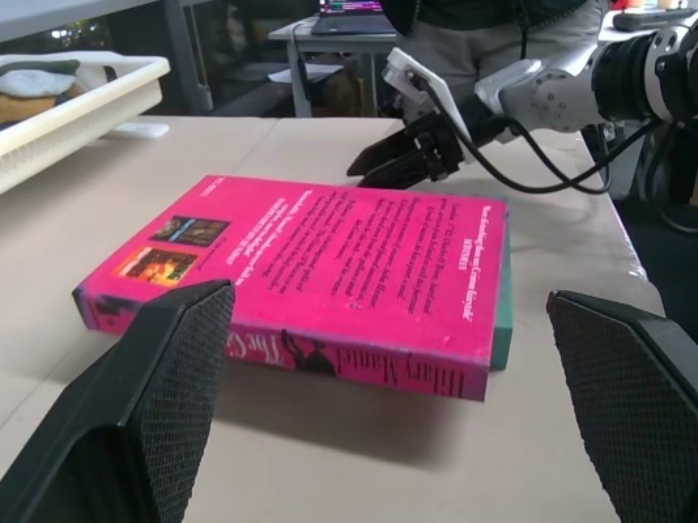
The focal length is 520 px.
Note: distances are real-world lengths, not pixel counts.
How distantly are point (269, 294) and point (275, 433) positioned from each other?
72mm

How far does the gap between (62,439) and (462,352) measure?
180 mm

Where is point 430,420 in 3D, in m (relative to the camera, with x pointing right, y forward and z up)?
(0.042, 0.265, -0.082)

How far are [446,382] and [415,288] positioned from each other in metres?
0.055

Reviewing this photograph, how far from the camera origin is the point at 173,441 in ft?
0.232

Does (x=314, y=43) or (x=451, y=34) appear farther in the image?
(x=314, y=43)

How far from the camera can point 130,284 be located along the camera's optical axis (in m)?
0.277

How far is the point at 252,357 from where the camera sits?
0.814ft

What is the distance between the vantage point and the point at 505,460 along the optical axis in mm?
242

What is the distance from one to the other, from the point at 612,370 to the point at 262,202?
292 millimetres

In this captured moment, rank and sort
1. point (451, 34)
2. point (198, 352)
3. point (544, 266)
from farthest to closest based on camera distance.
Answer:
1. point (451, 34)
2. point (544, 266)
3. point (198, 352)

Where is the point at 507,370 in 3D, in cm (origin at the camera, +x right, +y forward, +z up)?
(9.0, 29.1, -6.2)

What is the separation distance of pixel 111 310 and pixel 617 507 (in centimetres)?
25.6

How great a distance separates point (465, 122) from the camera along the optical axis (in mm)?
432

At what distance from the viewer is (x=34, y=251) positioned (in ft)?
1.437

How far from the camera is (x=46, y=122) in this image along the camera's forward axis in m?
0.425

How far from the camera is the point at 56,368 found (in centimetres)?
31.5

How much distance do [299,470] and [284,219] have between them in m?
0.152

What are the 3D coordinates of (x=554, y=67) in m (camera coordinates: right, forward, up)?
(0.157, 0.395, 0.149)

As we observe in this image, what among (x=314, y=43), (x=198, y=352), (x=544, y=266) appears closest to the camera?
(x=198, y=352)

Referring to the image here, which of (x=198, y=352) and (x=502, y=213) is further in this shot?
(x=502, y=213)

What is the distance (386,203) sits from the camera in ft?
1.102
